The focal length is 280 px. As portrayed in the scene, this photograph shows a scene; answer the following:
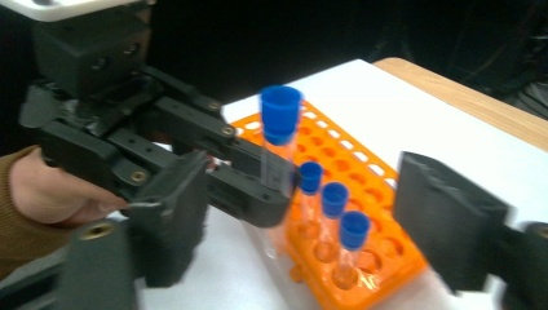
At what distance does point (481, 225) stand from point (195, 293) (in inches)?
9.58

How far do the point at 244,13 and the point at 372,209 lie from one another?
97.2cm

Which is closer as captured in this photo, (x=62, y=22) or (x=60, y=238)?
(x=62, y=22)

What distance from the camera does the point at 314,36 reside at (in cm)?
128.3

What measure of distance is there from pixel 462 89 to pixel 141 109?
0.516m

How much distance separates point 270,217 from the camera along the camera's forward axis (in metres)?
0.134

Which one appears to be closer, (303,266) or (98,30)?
(98,30)

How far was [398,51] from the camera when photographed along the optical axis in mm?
1430

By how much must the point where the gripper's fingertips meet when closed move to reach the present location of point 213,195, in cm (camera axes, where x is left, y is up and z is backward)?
(3.8, -1.4, -2.6)

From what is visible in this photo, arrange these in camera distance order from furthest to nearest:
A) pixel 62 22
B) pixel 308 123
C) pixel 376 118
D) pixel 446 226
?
pixel 376 118 → pixel 308 123 → pixel 62 22 → pixel 446 226

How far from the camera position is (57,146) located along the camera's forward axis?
0.436ft

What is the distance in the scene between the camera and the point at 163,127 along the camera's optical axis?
16.9 cm

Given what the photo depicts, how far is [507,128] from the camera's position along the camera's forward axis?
15.49 inches

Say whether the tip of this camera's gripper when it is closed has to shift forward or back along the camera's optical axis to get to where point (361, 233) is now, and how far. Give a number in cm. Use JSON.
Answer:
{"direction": "forward", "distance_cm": 3.3}

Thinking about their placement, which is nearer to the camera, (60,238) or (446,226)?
(446,226)

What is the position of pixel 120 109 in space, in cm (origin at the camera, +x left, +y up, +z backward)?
(8.1, 2.4, -14.9)

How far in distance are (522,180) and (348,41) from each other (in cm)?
129.7

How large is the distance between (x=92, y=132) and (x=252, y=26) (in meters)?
1.037

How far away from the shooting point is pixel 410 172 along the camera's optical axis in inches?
3.49

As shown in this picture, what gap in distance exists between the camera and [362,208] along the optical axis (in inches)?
9.52

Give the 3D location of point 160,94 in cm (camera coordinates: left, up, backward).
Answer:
(6.7, 3.6, -16.8)

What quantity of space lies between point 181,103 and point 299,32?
1170 mm

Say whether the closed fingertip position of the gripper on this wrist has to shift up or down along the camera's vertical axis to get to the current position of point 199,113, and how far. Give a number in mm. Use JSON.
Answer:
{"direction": "up", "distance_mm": 31}

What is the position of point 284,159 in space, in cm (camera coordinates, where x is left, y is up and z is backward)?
(-0.5, -0.2, -12.1)

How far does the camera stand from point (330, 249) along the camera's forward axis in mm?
205

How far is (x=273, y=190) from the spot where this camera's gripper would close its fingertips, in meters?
0.025

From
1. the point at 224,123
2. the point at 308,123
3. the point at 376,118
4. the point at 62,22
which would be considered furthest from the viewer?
the point at 376,118
